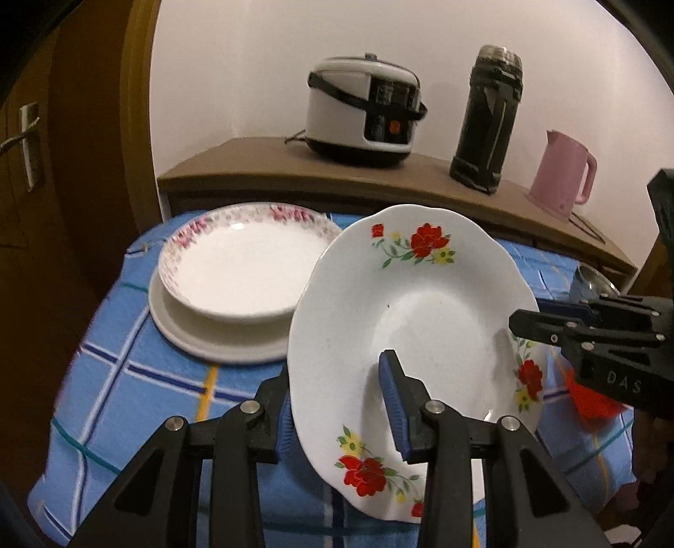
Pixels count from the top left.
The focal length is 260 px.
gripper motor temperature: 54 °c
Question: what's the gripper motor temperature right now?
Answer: 54 °c

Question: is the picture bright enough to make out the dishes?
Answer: yes, they show up clearly

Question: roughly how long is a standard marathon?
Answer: about 42 km

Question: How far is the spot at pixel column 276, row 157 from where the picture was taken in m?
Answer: about 0.425 m

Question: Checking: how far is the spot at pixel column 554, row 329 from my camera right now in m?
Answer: about 0.111 m

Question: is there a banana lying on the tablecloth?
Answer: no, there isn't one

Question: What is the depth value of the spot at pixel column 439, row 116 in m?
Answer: about 0.603 m

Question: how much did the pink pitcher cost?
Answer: can't tell from a photo

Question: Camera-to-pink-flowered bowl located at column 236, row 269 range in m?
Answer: about 0.237 m

